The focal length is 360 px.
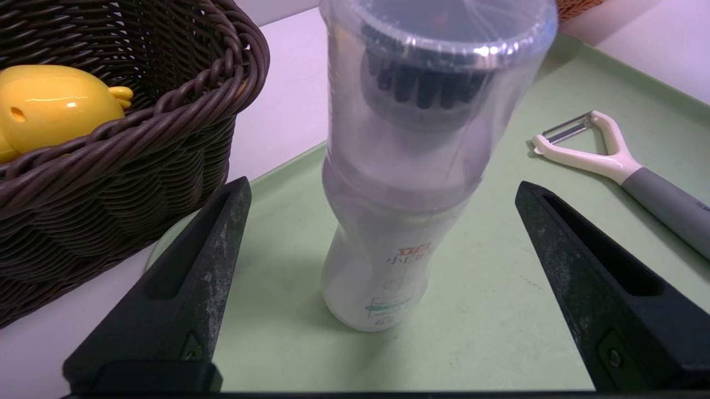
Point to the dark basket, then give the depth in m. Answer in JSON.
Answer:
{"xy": [166, 161], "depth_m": 0.135}

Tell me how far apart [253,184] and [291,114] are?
0.078 metres

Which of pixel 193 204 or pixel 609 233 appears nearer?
pixel 193 204

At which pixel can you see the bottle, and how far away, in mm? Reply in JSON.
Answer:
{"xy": [389, 221], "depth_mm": 89}

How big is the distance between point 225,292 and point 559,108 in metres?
0.285

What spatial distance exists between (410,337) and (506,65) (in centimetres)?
14.5

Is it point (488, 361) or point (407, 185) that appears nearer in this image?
point (407, 185)

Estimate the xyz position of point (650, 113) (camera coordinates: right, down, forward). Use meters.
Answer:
(0.235, -0.071, 0.281)

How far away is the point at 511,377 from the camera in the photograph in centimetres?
16.5

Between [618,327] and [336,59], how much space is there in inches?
3.18

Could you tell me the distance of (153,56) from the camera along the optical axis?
0.223 metres

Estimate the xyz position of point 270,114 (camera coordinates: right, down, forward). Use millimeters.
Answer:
(-62, -64, 264)

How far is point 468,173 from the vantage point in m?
0.080

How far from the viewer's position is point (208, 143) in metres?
0.144

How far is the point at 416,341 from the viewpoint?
17.2 centimetres

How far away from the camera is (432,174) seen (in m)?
0.075

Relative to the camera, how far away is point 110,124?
0.112m

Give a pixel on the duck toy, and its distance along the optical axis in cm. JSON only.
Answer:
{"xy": [55, 108], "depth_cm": 17.3}

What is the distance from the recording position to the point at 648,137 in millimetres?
264

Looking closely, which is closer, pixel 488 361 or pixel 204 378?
pixel 204 378
